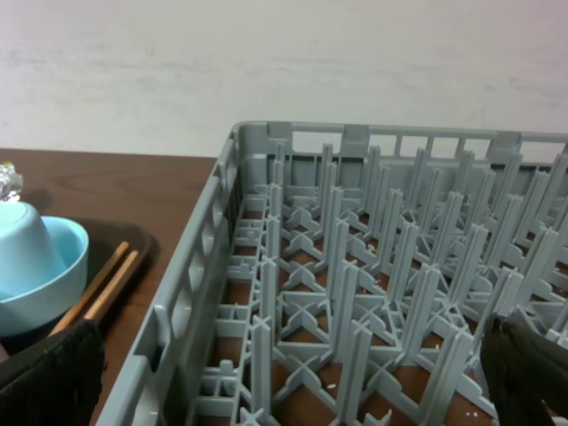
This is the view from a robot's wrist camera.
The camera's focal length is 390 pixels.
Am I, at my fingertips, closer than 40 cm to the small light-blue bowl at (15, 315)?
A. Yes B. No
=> A.
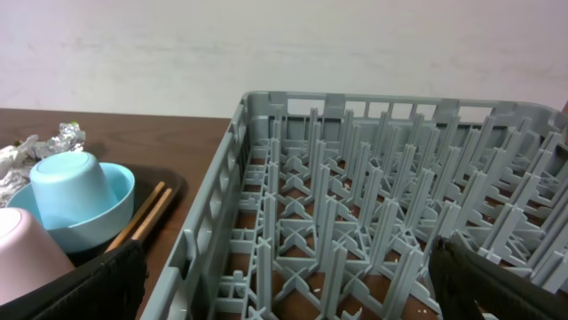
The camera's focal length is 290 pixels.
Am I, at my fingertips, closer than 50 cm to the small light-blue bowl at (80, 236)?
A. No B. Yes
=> B.
